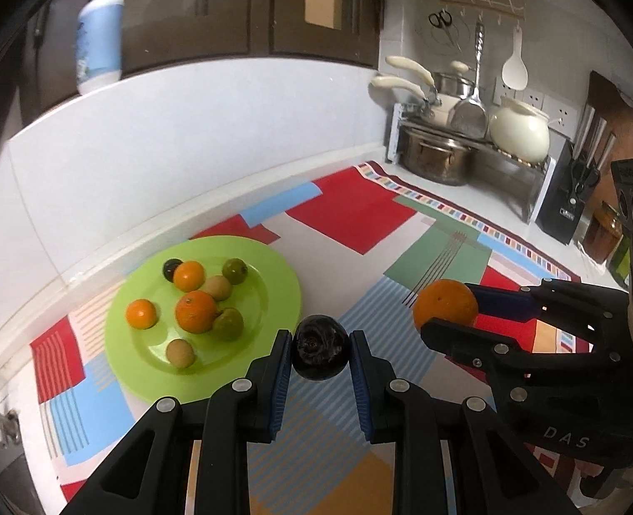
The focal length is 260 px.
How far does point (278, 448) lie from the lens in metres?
0.148

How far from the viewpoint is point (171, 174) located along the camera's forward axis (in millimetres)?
278

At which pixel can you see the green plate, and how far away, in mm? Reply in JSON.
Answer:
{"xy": [229, 370], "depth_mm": 184}

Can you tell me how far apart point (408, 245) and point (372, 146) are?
349mm

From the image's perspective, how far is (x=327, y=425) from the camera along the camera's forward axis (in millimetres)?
163

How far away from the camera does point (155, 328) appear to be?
218mm

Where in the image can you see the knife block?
(567, 206)

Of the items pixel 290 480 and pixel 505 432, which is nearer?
pixel 505 432

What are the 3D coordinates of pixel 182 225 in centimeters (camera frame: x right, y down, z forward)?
(-18.0, -4.4, 30.9)

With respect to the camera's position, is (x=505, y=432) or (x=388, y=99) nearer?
(x=505, y=432)

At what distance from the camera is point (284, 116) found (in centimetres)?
36.4

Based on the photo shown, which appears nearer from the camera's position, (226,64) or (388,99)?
(226,64)

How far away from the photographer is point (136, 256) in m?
0.270

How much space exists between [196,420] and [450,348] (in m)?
0.116

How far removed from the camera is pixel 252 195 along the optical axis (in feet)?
1.241

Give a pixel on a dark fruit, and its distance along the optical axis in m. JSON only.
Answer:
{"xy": [320, 352], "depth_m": 0.105}

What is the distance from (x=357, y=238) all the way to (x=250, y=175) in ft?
0.627

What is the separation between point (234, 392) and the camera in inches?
2.82

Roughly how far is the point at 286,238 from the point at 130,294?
0.709ft

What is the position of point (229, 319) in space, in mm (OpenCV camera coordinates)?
(-76, 53, 207)
